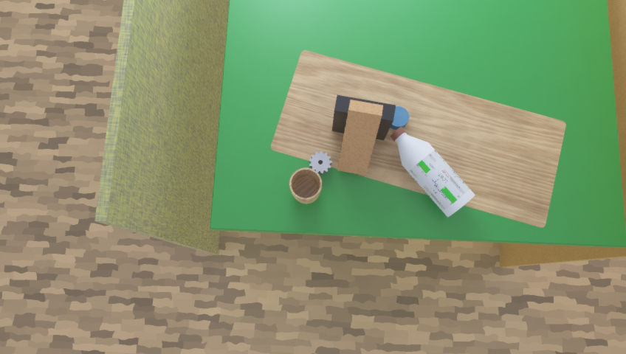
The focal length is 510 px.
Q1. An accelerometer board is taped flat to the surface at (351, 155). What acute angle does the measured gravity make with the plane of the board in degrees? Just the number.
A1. 24

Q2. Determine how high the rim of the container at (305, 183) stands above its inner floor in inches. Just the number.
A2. 2.8

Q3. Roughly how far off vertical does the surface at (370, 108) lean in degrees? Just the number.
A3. 66

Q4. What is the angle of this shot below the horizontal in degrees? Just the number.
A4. 78

